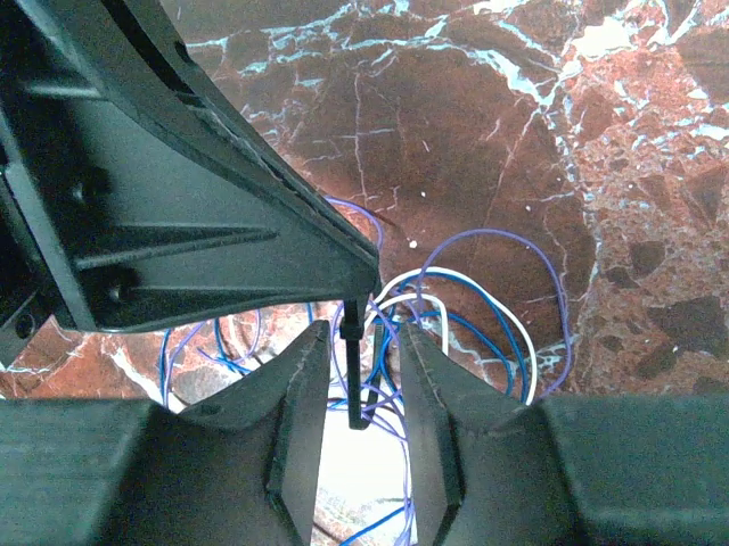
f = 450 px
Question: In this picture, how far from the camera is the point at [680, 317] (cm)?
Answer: 18.1 centimetres.

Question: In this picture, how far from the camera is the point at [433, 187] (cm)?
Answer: 21.4 centimetres.

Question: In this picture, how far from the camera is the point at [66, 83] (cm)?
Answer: 8.7 centimetres.

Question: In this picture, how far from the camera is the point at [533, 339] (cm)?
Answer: 19.8 centimetres.

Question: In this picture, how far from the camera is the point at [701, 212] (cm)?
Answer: 18.1 centimetres.

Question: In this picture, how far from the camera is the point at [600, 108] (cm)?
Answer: 19.3 centimetres.

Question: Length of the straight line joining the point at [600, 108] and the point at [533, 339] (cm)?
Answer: 10.5 centimetres.

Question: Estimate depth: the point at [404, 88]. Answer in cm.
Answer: 22.0 centimetres.

